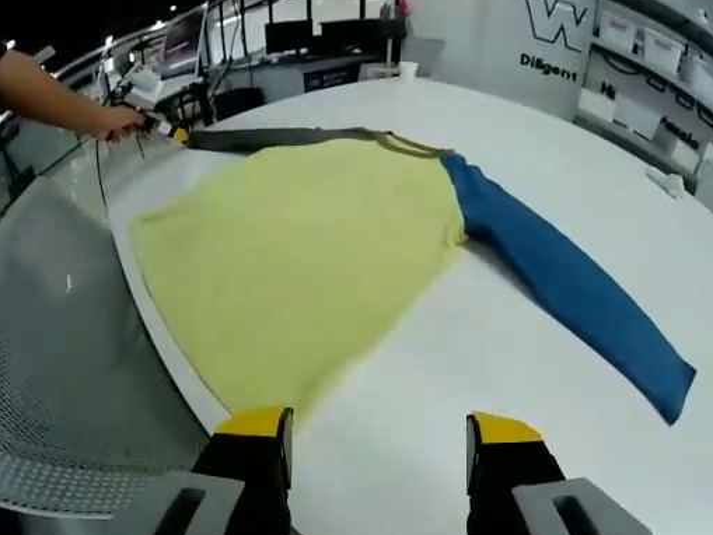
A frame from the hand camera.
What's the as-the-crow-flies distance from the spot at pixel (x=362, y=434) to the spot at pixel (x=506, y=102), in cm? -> Roughly 106.2cm.
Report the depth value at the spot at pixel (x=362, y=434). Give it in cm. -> Roughly 15.7cm.
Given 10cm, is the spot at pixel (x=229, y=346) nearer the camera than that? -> No.
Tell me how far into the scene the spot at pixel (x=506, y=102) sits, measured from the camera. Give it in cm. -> Roughly 80.8cm.
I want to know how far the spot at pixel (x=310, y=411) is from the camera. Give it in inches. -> Roughly 6.6in.
